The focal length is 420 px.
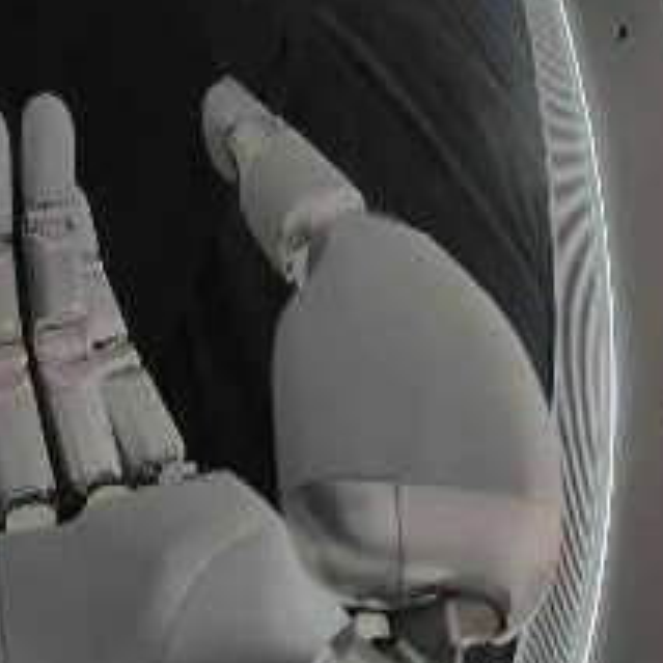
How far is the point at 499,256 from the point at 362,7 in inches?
30.81

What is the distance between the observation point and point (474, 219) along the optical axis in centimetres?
130.1

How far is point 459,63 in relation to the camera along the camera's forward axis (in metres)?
1.362

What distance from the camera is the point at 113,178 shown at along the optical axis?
541 millimetres

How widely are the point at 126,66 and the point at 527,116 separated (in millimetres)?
1820

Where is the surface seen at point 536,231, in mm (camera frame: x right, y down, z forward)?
(872, -292, 1694)

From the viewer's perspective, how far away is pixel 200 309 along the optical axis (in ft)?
2.095

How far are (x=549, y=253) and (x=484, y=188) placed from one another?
61.6 centimetres

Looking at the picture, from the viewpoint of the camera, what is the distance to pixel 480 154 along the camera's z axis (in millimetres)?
1385

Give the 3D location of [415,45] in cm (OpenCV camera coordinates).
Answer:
(29.1, -67.0, 117.0)

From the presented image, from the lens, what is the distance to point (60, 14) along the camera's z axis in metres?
0.467

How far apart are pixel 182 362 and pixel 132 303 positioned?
0.351 feet

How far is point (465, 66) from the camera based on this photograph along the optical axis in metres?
1.395

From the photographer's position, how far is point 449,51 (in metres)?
1.326

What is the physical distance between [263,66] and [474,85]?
98.6 centimetres

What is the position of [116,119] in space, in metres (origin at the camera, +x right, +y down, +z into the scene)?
(-0.318, -0.256, 0.543)

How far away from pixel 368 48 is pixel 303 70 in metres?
0.268

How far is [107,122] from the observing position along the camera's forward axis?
53.3 cm
